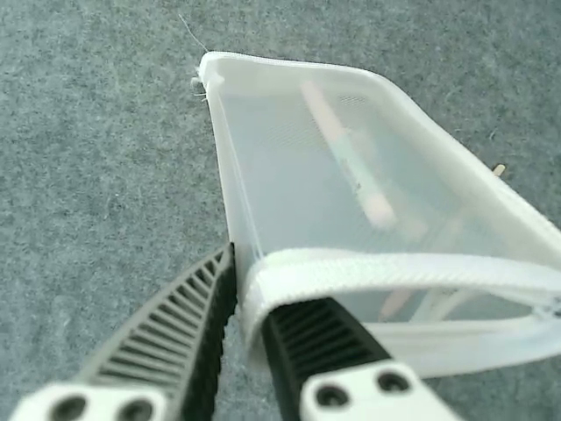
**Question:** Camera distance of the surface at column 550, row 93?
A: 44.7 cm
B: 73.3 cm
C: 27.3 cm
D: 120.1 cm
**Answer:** C

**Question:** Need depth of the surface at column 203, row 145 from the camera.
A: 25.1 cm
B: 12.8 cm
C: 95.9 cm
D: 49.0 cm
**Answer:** A

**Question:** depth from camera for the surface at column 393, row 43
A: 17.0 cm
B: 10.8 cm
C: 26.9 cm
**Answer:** C

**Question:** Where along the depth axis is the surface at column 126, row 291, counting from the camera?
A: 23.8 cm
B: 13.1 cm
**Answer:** A

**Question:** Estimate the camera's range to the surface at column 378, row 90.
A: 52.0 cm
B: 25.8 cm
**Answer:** B

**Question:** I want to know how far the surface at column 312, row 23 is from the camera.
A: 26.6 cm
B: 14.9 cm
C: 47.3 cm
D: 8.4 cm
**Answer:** A

